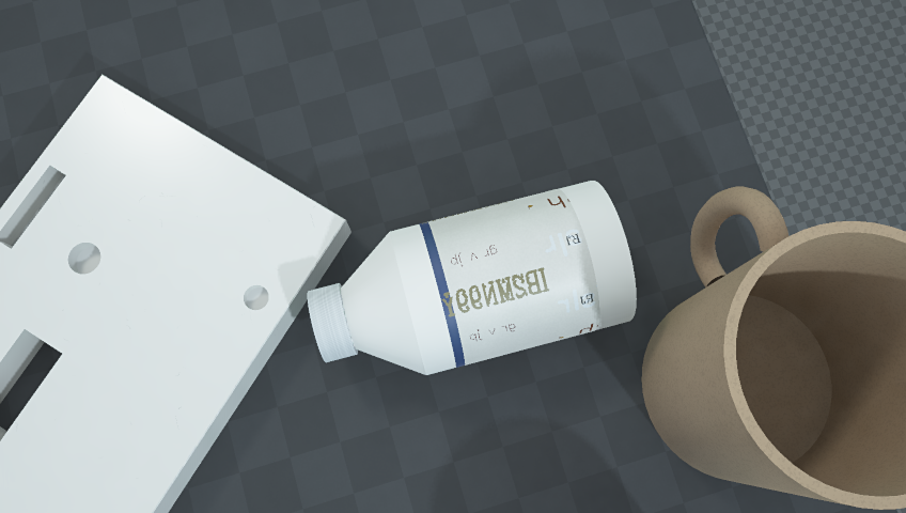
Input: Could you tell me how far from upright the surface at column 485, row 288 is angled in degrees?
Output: 77
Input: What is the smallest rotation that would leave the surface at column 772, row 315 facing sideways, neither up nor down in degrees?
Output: 90
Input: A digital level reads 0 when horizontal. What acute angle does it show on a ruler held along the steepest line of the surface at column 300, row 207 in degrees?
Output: 0
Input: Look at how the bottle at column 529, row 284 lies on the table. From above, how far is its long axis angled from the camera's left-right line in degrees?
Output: 15
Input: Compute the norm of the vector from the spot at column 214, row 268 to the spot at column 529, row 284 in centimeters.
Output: 14
